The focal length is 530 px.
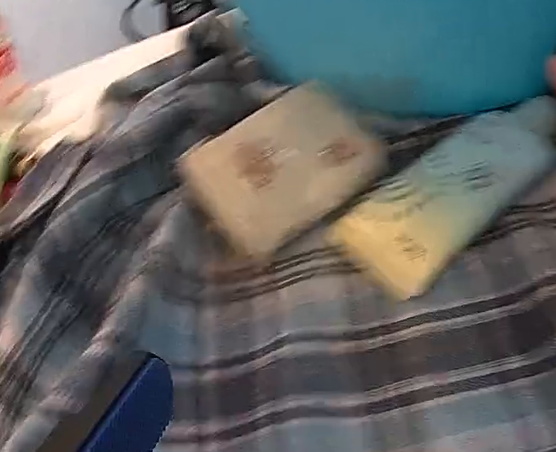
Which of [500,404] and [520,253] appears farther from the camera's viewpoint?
[520,253]

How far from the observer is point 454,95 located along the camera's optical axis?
8.51 inches

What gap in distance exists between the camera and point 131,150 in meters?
0.236

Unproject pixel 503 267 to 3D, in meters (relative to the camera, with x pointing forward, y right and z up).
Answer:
(0.174, 0.080, -0.015)

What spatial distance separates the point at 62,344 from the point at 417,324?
0.448ft

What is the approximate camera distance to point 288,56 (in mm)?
239

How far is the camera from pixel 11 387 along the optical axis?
17.1 centimetres

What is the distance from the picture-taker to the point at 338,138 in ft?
0.741

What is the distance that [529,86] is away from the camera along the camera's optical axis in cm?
21.0

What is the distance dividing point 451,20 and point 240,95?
5.21 inches

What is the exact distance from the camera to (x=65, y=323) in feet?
0.646

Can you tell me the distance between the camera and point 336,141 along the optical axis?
225 mm

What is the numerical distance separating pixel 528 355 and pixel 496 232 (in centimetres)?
5.5

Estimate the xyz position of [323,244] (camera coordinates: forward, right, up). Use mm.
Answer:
(213, 18, -8)

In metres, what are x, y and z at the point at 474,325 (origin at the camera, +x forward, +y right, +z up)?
(0.163, 0.064, -0.033)

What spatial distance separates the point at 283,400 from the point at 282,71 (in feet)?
0.528

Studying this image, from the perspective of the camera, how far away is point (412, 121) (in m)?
0.232

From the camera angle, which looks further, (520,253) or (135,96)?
(135,96)

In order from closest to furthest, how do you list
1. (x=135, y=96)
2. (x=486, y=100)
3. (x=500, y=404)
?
(x=500, y=404), (x=486, y=100), (x=135, y=96)

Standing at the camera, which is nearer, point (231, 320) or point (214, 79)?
point (231, 320)

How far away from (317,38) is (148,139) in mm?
91

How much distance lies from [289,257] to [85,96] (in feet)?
1.034

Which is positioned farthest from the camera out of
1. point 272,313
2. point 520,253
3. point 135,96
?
point 135,96
